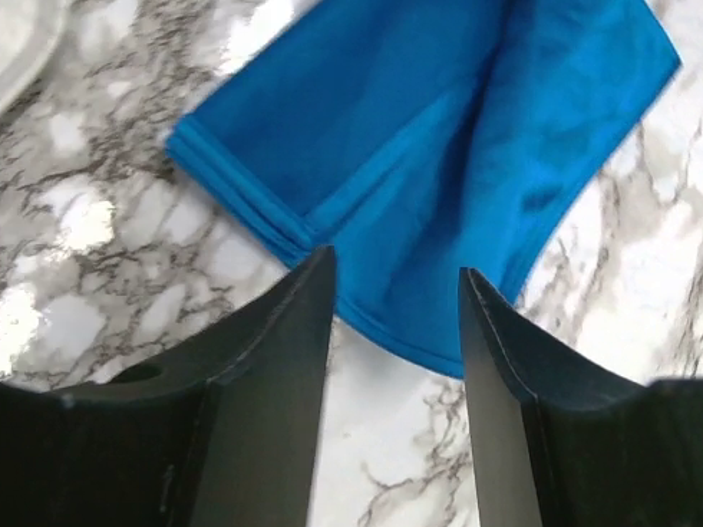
With respect to the gripper tips, the lateral displacement of the cloth seen at <425, 124> is 0.4 inches to the right.
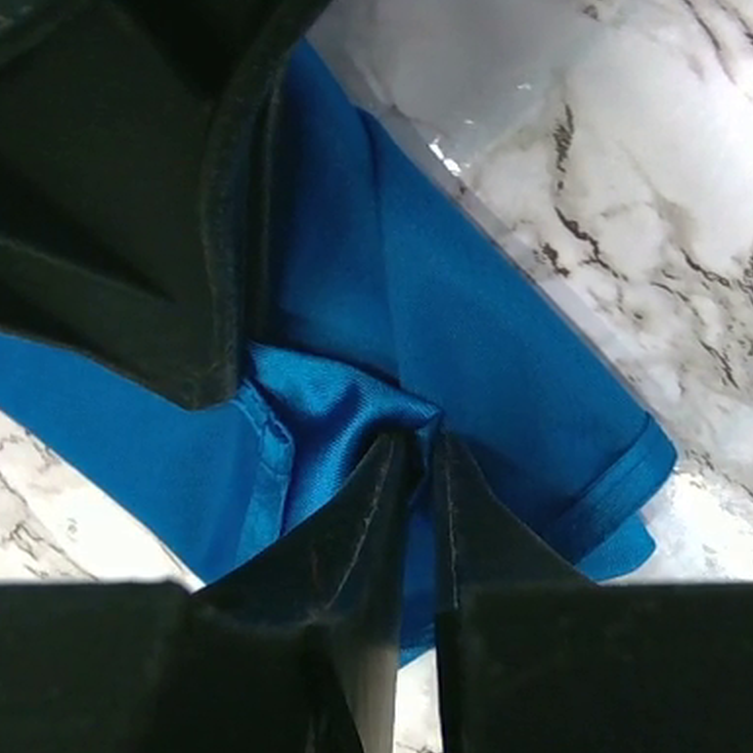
With respect to the gripper tips, the lateral displacement of the cloth seen at <405, 327> is 0.1 inches to the left.
